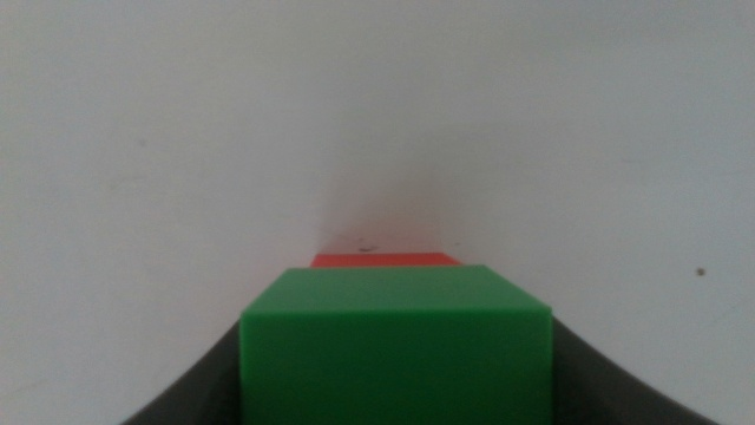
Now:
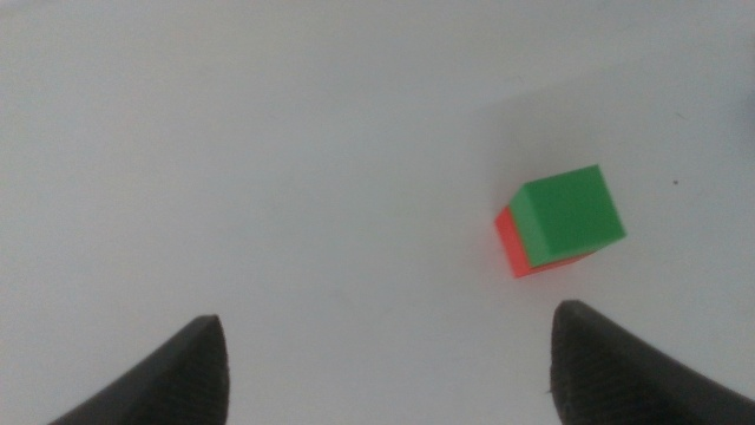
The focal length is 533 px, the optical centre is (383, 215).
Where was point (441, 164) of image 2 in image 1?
[232, 69]
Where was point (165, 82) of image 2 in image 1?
out of view
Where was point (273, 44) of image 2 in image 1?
out of view
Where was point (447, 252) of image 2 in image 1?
[190, 266]
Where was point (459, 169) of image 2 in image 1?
[268, 91]
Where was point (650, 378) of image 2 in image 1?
on the gripper
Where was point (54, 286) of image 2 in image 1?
out of view
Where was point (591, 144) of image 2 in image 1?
[559, 113]
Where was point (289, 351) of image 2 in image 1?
out of view
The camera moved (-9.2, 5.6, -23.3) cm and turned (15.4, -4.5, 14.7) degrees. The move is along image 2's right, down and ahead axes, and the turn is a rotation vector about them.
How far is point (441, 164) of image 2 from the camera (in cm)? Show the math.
Match in image 1: (232, 69)
Lens distortion: small
With the camera's turn undone = (232, 69) rotated by (-15.4, 4.5, -14.7) degrees = (267, 251)
Shift in x = 267 - 441 = -174 px
Pixels from centre = 267 - 383 = -116 px
Depth = (focal length × move right - pixels from centre × move ahead) / shift = (533 × (-9.2) - (-116) × (-23.3)) / (-174) = (-4903.6 - 2702.8) / (-174) = -7606.4 / (-174) = 43.7 cm
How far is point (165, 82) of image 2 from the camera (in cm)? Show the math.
Match in image 1: out of view, so can't triangulate
Depth by eye ≈ 46.4 cm
